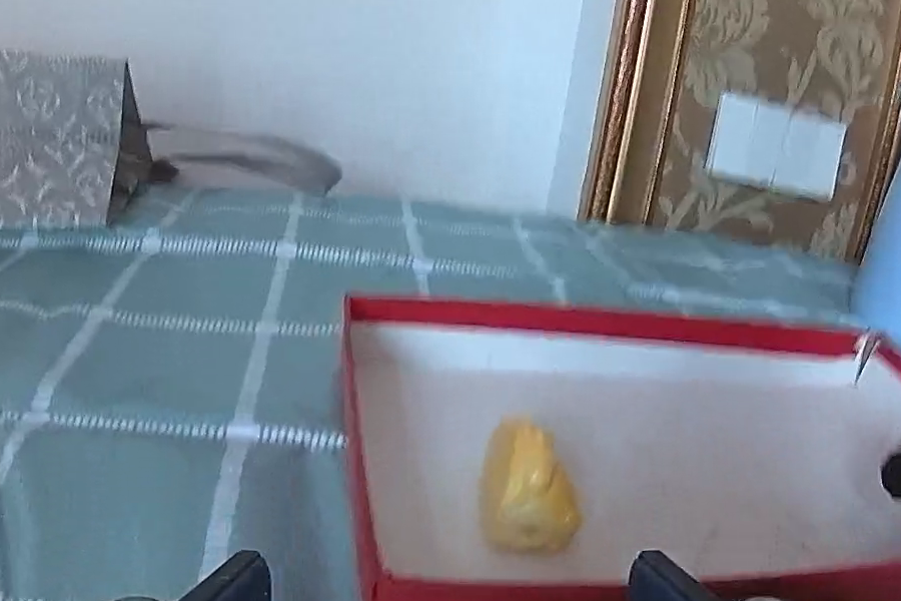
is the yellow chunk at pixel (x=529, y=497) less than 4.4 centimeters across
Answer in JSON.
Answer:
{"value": true}
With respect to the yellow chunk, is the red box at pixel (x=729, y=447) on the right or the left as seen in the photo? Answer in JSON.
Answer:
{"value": "right"}
